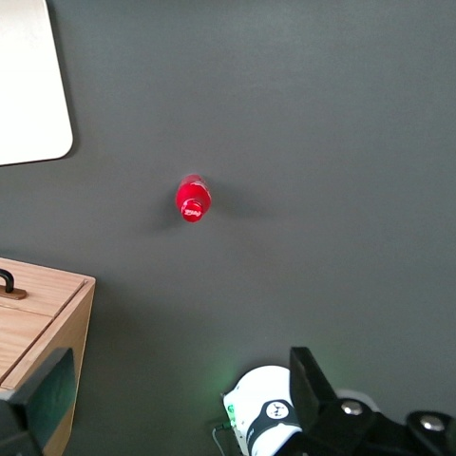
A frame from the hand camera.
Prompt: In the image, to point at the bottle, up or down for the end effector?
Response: up

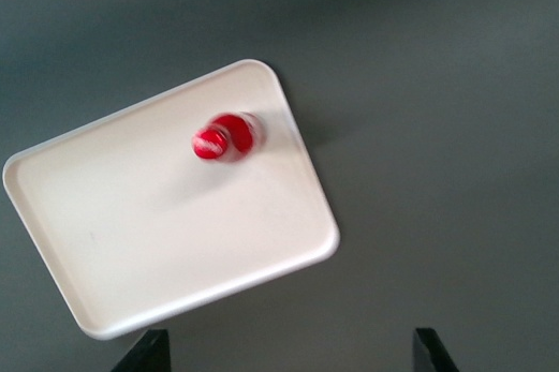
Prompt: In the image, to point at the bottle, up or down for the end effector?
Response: up

